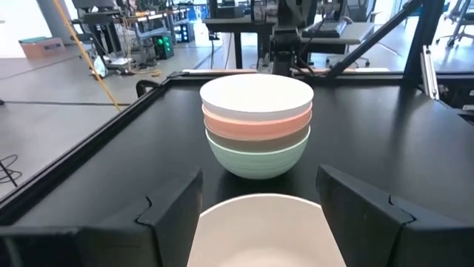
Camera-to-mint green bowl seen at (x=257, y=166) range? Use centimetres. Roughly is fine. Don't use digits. thirty-one centimetres
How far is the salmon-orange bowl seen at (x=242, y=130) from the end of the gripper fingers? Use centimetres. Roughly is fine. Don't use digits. seventeen centimetres
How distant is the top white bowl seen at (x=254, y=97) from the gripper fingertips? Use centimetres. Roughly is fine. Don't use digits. twenty-seven centimetres
